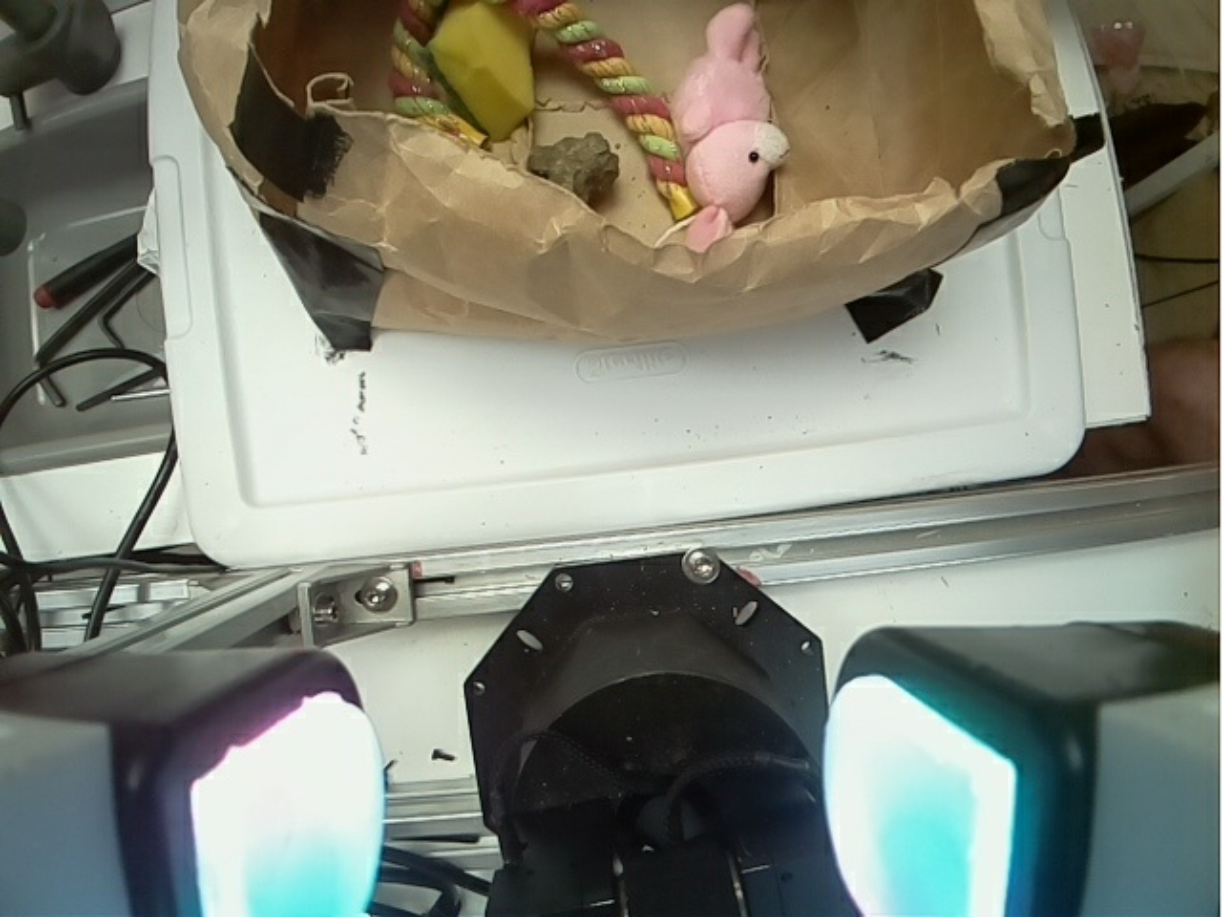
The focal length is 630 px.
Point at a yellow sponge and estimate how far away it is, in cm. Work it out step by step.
Location: (482, 63)
Endpoints: (456, 90), (530, 36)
Size in pixels = sqrt((530 - 456)^2 + (90 - 36)^2) = 92 px
Physical size ≈ 3.9 cm
Depth = focal length * physical size / size in pixels = 630 * 3.9 / 92 = 26.7 cm
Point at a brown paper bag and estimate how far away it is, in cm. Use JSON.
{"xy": [575, 251], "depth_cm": 15.3}
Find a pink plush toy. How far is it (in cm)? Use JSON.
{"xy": [730, 119], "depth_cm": 25.0}
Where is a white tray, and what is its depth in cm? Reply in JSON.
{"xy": [631, 423], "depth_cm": 28.9}
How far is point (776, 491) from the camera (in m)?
0.285
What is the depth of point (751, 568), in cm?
28.5
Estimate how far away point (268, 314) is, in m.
0.297
